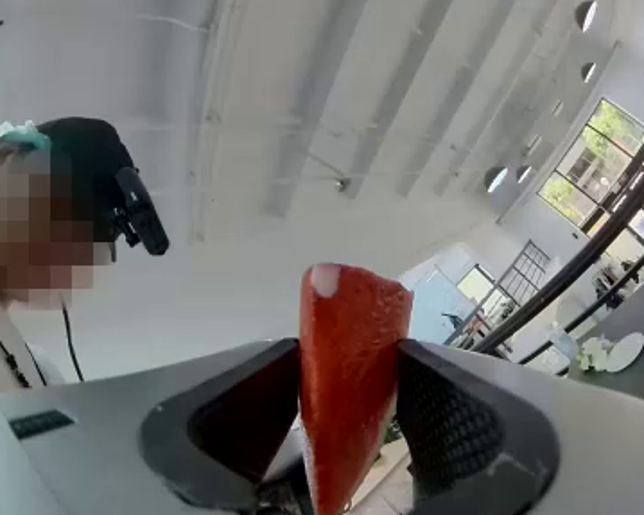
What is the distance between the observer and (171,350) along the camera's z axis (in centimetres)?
248.8

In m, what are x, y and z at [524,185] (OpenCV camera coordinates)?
(5.367, -1.760, 5.894)

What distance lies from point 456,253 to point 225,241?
510.0 centimetres

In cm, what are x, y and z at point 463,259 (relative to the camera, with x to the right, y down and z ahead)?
(327.2, 11.2, 584.1)

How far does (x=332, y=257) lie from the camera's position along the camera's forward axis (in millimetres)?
3843

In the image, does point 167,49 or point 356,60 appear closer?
point 167,49

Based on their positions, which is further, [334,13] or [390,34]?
[390,34]

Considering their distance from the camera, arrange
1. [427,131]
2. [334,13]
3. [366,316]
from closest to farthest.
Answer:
[366,316] → [334,13] → [427,131]

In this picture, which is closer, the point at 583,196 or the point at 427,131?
the point at 427,131

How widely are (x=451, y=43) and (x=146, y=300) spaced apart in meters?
4.947

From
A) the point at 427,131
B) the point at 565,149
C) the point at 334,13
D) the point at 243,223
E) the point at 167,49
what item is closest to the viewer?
the point at 167,49

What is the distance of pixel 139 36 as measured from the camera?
125.7 centimetres

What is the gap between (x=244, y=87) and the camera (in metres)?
2.086

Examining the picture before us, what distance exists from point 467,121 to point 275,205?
153.38 inches

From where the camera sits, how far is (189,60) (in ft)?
5.050

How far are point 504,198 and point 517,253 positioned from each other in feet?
5.143

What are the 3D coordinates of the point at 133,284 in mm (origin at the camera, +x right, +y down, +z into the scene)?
(-1899, 319, 2524)

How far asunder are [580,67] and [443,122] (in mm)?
4038

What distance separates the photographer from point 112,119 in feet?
5.163

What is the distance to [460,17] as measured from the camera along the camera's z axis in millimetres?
2497

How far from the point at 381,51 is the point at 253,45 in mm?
1621

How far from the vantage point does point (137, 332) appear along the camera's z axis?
239.3cm

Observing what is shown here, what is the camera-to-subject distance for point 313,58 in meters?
2.213
